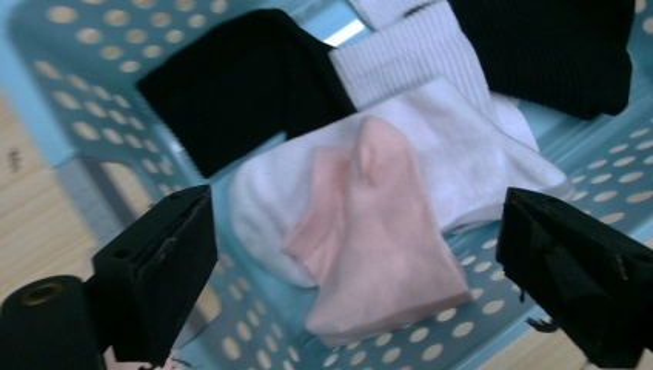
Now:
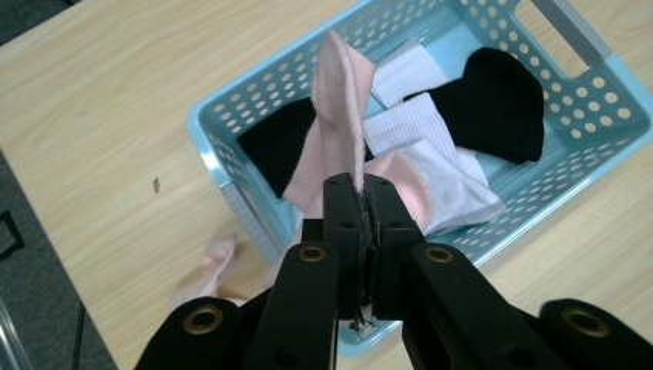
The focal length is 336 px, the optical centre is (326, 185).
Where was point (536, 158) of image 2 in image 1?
[619, 109]
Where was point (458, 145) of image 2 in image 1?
[492, 89]
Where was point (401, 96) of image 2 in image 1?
[400, 10]
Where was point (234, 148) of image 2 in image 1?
[131, 100]
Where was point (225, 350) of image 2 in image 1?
on the gripper
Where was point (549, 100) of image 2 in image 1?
[643, 14]
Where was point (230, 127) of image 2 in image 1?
[112, 60]
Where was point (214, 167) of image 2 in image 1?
[39, 127]
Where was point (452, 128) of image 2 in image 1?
[484, 60]
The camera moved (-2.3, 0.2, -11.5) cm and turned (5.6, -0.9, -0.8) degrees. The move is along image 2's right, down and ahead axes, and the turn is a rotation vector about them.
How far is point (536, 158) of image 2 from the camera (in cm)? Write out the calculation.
Match in image 1: (619, 109)
Lens distortion: small
Without the rotation = (619, 109) rotated by (-5.6, 0.9, 0.8) degrees = (624, 146)
Parallax in x = 624 − 536 = 88 px
Pixels from centre = 624 − 326 = 298 px
Depth = (focal length × move right − pixels from centre × move ahead) ÷ parallax = (336 × (-2.3) − 298 × (-11.5)) ÷ 88 = (-772.8 − (-3427)) ÷ 88 = 2654.2 ÷ 88 = 30.2 cm
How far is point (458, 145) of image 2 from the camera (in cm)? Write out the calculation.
Match in image 1: (492, 89)
Lens distortion: small
Without the rotation = (492, 89) rotated by (-5.6, 0.9, 0.8) degrees = (496, 125)
Parallax in x = 496 − 458 = 38 px
Pixels from centre = 496 − 326 = 170 px
Depth = (focal length × move right − pixels from centre × move ahead) ÷ parallax = (336 × (-2.3) − 170 × (-11.5)) ÷ 38 = (-772.8 − (-1955)) ÷ 38 = 1182.2 ÷ 38 = 31.1 cm
